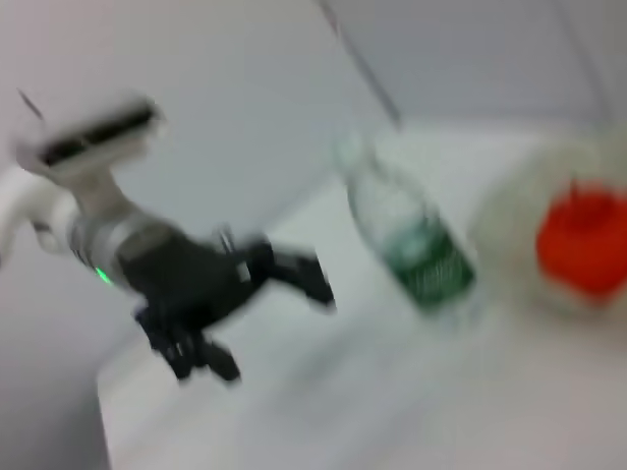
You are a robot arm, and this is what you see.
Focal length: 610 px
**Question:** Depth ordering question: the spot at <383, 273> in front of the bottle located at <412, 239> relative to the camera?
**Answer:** no

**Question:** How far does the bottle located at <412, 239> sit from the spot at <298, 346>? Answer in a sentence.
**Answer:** The distance is about 23.1 centimetres.

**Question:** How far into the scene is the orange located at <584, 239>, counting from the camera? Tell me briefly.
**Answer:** 41.4 centimetres from the camera.

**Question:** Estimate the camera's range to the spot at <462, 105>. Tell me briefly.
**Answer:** Close to 76.3 centimetres.

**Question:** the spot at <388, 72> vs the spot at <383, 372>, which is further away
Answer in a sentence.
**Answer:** It's the spot at <388, 72>.

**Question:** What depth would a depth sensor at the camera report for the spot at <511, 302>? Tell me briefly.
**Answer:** Looks like 50.0 centimetres.

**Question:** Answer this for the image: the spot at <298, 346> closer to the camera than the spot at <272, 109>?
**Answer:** yes

